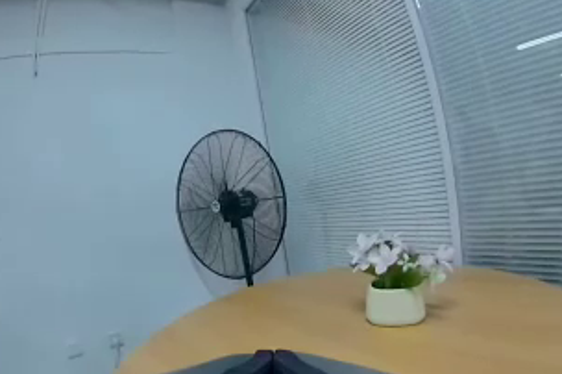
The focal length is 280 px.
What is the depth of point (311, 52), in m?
1.30
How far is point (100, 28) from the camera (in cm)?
146.3
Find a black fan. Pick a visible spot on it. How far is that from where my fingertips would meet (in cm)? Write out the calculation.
Where the fingertips would meet: pixel (255, 344), depth ≈ 10.7 cm
Black fan: pixel (228, 182), depth ≈ 145.4 cm
Ahead = object depth − fingertip depth = 145.4 − 10.7 = 134.7 cm
Right of the fingertips ≈ -22.8 cm
Down from the fingertips ≈ -21.6 cm
Distance = √(ahead² + right² + down²) = √(134.7² + (-22.8)² + (-21.6)²) = 138.3 cm
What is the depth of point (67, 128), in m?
1.37
